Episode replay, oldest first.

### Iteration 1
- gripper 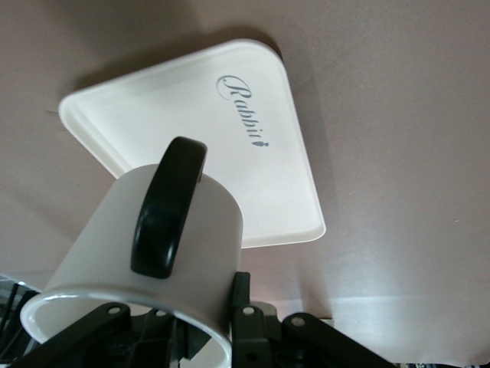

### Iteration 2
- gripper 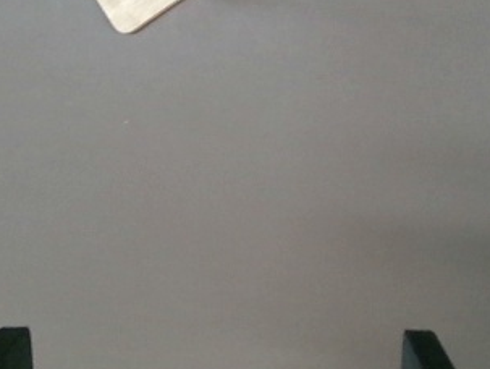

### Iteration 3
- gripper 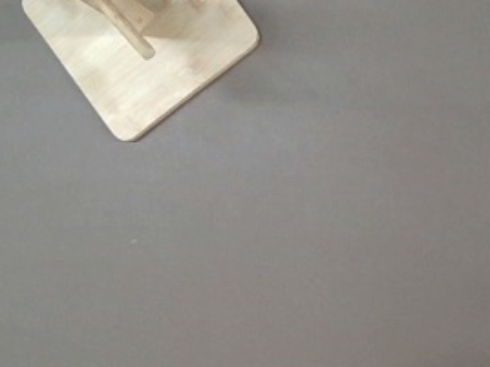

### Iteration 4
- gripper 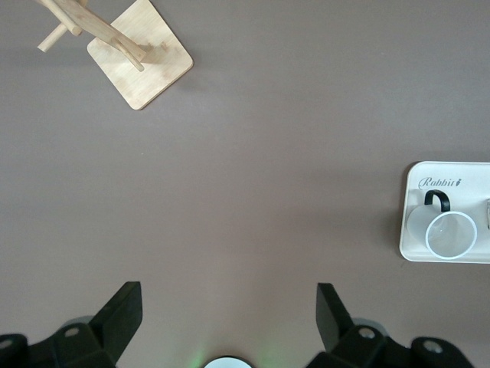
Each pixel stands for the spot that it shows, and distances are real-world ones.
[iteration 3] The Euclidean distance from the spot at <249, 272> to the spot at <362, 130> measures 17 centimetres.
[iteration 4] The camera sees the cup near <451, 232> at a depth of 60 centimetres.
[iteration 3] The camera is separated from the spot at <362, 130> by 64 centimetres.
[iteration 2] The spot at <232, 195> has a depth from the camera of 66 centimetres.
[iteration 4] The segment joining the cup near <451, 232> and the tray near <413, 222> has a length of 8 centimetres.
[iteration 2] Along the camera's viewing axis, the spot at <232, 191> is 65 centimetres out.
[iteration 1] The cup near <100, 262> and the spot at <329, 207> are 32 centimetres apart.
